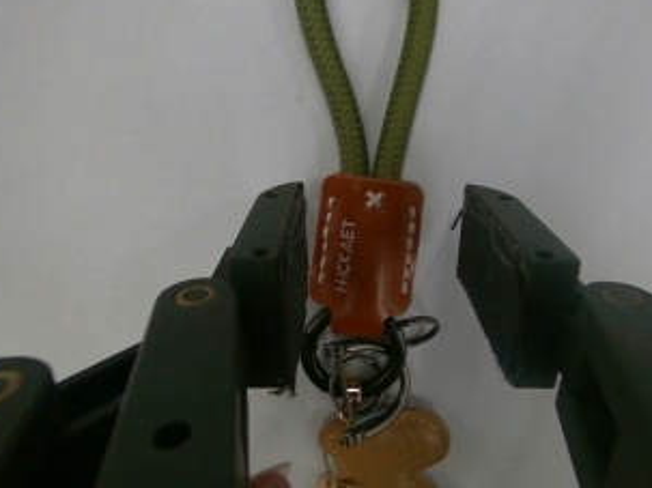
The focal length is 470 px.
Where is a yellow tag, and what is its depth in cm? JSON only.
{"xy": [381, 463], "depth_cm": 12.4}
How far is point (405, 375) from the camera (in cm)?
11.6
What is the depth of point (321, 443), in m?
0.130
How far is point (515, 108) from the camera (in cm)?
12.2
